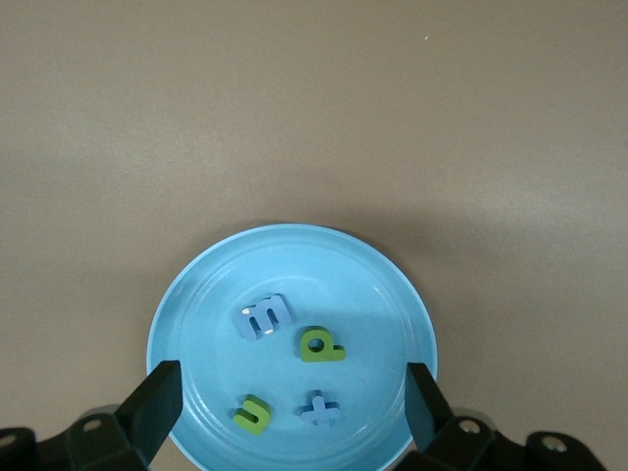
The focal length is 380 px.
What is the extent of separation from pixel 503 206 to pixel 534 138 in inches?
2.08

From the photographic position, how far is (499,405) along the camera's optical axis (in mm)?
294

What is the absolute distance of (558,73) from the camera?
26.8cm

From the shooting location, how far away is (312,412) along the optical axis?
0.283 metres

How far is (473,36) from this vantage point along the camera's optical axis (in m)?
0.265

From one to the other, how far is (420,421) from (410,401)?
0.57 inches

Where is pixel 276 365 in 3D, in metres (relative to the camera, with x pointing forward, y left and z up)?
(0.284, 0.031, -0.094)

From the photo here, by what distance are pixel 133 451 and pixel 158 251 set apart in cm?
20.9

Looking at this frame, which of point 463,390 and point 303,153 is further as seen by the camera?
point 463,390

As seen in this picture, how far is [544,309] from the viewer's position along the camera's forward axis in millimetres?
286

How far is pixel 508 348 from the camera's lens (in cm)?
29.0

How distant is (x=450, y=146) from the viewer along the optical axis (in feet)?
0.895

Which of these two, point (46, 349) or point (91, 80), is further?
point (46, 349)

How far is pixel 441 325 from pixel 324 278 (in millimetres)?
96

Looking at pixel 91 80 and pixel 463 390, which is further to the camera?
pixel 463 390

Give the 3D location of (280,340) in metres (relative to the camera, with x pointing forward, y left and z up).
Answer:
(0.282, 0.027, -0.074)

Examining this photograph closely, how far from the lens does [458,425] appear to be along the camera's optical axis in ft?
0.343

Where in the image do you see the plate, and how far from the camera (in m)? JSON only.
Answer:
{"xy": [196, 294], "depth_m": 0.272}
